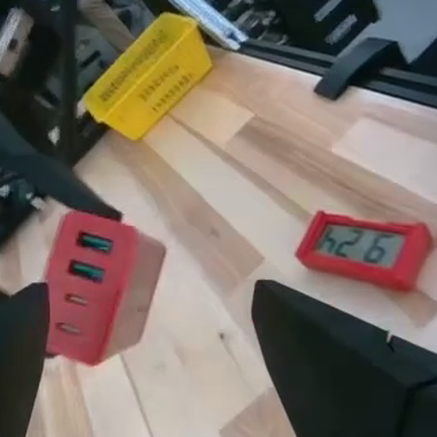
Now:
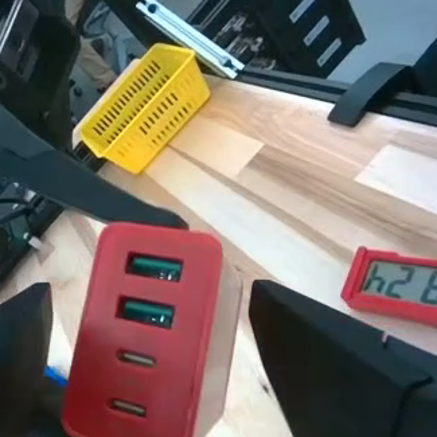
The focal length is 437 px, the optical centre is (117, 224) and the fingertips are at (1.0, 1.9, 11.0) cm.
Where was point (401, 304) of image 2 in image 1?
[346, 263]
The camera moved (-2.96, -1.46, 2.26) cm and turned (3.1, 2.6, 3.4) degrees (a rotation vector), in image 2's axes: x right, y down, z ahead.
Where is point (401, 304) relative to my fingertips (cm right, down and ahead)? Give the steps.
Same point in image 1: (346, 263)
Lens distortion: small
Without the rotation = (346, 263) rotated by (-3.1, -2.6, -3.4) degrees = (325, 273)
Disparity in x = 325 − 401 = -76 px
Pixels from centre = 325 − 117 = 208 px
Depth = (focal length × move right − pixels from centre × move ahead) / disparity = (437 × (-2.96) − 208 × 2.26) / (-76) = (-1293.52 − 470.08) / (-76) = -1763.6 / (-76) = 23.2 cm
Right of the camera ≈ 15.3 cm
Down from the camera ≈ 4.3 cm
Offset = (right, down, depth) − fingertips = (15.3, 4.3, 23.2) − (1.0, 1.9, 11.0) = (14.3, 2.4, 12.2) cm
Would closing now pinch that exact spot? no
